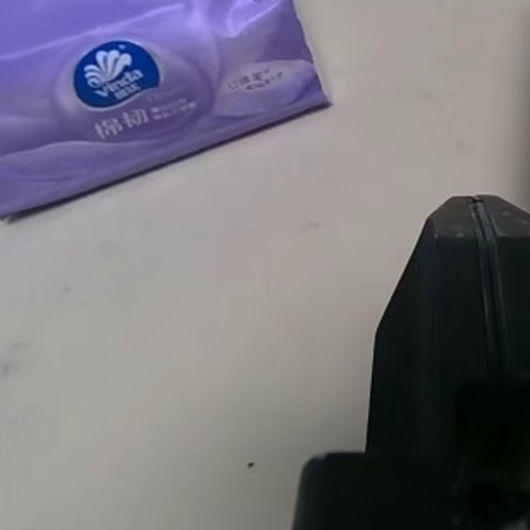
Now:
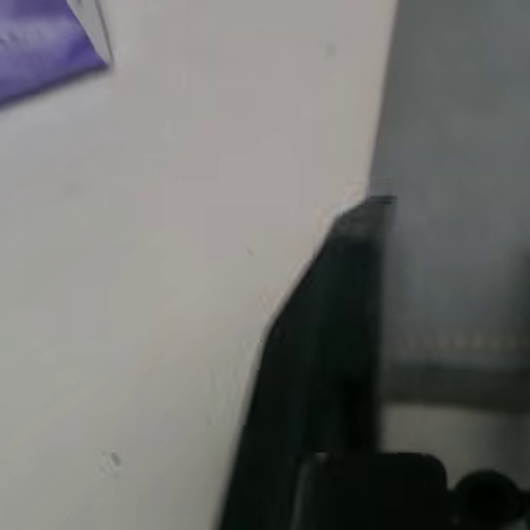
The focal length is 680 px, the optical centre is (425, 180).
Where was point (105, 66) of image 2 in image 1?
[328, 104]
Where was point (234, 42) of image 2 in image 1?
[448, 81]
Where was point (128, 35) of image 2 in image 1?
[342, 72]
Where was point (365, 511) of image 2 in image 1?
on the gripper
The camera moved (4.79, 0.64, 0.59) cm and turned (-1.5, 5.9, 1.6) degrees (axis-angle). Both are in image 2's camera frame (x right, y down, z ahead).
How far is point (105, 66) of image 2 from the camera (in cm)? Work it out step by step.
In image 1: (328, 104)
Lens distortion: small
Without the rotation = (328, 104) rotated by (1.5, -5.9, -1.6) degrees = (252, 88)
Parallax in x = 252 - 105 = 147 px
Pixels from centre = 252 - 425 = -173 px
Depth = (focal length · move right - pixels from centre · move ahead) / parallax = (680 · 4.79 - (-173) · 0.59) / 147 = (3257.2 - (-102.07)) / 147 = 3359.27 / 147 = 22.9 cm
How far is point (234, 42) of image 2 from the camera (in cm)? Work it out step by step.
In image 1: (448, 81)
Lens distortion: small
Without the rotation = (448, 81) rotated by (1.5, -5.9, -1.6) degrees = (375, 63)
Parallax in x = 375 - 234 = 141 px
Pixels from centre = 375 - 425 = -50 px
Depth = (focal length · move right - pixels from centre · move ahead) / parallax = (680 · 4.79 - (-50) · 0.59) / 141 = (3257.2 - (-29.5)) / 141 = 3286.7 / 141 = 23.3 cm
